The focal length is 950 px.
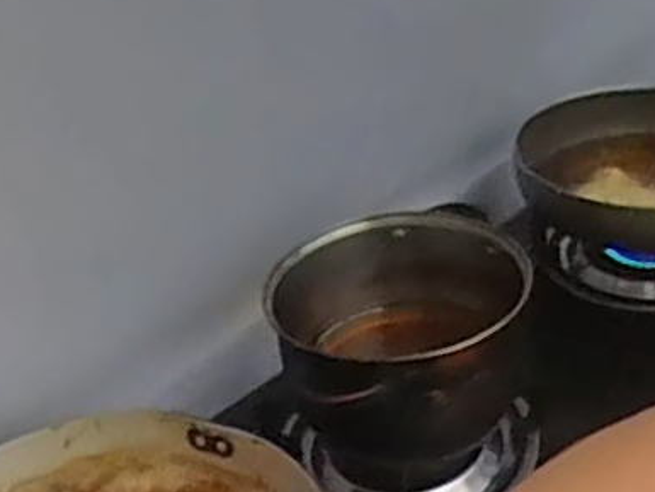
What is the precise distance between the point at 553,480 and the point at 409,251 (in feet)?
1.654

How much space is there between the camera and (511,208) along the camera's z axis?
1108 millimetres

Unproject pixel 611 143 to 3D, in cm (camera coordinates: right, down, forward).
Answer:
(33.1, -11.9, 110.0)

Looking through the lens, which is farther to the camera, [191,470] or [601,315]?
[601,315]

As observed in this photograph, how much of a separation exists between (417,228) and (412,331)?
12.1 centimetres

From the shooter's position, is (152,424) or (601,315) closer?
(152,424)

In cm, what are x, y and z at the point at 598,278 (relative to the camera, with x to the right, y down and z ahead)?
(29.3, 3.4, 101.1)

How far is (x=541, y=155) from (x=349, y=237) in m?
0.373

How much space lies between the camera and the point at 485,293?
834 mm

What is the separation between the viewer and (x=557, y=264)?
3.500ft

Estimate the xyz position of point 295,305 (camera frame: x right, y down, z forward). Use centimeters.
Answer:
(-3.0, 5.6, 89.4)

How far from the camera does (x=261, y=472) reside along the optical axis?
2.190 ft

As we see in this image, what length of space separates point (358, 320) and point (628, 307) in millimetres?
283

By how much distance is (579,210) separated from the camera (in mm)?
913

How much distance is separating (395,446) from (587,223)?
344 mm

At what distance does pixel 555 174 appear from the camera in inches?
44.24

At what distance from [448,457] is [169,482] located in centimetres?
21.7

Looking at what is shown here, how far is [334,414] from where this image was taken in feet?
2.282

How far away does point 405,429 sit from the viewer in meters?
0.703

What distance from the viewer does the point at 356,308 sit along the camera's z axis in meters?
0.884

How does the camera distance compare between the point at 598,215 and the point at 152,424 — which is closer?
the point at 152,424
